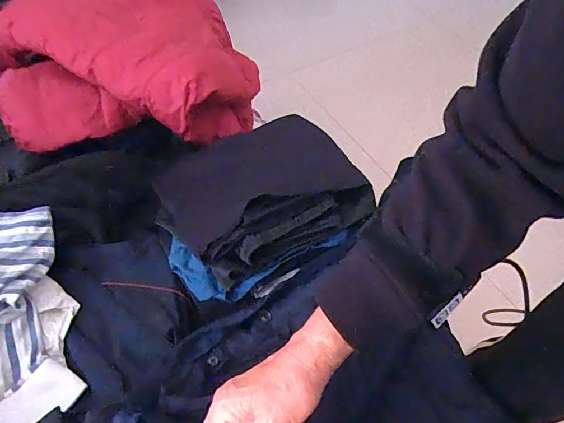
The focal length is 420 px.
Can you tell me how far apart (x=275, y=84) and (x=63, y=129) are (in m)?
1.308

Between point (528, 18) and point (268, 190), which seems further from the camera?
point (268, 190)

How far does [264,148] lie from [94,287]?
338 millimetres

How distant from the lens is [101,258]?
2.139 feet

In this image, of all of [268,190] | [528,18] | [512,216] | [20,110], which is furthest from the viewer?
[20,110]

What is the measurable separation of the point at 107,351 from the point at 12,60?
0.592 m

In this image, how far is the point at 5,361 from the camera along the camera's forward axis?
548 mm

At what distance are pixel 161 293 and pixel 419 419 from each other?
41.2 cm

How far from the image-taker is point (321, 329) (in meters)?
0.333

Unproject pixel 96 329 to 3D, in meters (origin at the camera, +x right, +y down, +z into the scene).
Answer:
(-0.274, 0.173, 0.605)

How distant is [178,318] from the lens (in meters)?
0.606

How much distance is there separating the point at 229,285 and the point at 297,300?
0.309 ft

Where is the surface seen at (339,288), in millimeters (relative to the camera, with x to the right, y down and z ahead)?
(80, 109, 587)

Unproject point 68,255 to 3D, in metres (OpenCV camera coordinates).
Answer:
(-0.326, 0.067, 0.638)

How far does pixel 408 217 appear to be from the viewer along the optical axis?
34.6 cm

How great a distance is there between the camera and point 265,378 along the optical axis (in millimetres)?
326

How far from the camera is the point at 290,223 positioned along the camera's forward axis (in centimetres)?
57.6

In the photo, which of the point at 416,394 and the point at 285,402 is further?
the point at 416,394

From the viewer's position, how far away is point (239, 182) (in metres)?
0.598

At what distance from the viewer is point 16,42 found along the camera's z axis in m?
0.762

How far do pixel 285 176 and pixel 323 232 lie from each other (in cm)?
9.6

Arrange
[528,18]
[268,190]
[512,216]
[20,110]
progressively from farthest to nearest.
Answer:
[20,110] → [268,190] → [512,216] → [528,18]
